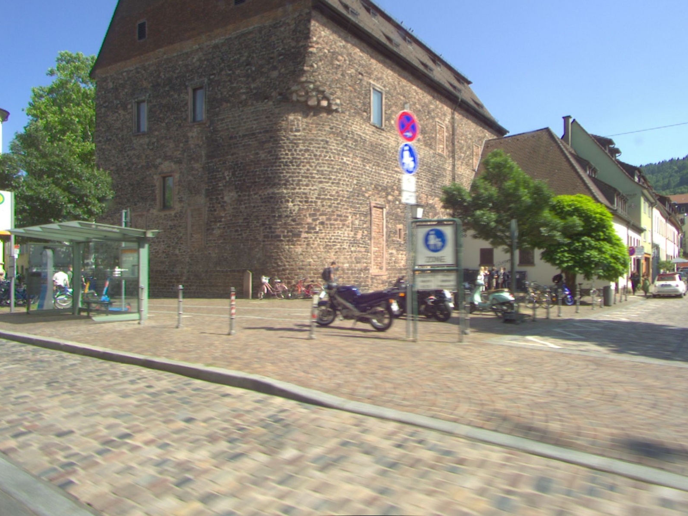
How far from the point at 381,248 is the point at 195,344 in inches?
716

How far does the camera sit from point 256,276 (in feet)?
73.2

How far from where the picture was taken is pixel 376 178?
24.7 metres

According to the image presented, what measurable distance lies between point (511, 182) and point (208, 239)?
16.4 metres

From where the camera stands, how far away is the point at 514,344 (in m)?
7.63

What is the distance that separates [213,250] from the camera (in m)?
23.9

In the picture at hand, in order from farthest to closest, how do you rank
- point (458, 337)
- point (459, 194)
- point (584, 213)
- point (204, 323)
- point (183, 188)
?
point (183, 188) → point (584, 213) → point (459, 194) → point (204, 323) → point (458, 337)

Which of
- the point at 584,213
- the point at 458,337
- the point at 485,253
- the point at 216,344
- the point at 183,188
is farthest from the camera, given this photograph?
the point at 485,253

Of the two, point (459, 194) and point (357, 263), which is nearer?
point (459, 194)

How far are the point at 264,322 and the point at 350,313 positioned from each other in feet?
8.31

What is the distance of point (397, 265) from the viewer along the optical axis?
26.0 m

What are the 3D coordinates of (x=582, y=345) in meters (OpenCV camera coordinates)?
(4.53, 1.59, 7.72)

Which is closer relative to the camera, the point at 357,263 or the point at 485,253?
the point at 357,263

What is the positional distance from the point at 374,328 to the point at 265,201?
47.1ft

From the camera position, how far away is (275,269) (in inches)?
856

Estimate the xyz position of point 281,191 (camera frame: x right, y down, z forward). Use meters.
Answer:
(-3.17, -3.27, 21.77)

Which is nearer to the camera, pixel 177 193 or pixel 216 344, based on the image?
pixel 216 344

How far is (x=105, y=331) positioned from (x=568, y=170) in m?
30.1

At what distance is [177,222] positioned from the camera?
998 inches

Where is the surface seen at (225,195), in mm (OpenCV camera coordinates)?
(-6456, -3248, 23569)

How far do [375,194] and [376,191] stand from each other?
0.19 m

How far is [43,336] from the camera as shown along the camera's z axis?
8691 mm

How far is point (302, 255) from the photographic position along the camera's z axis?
2149cm
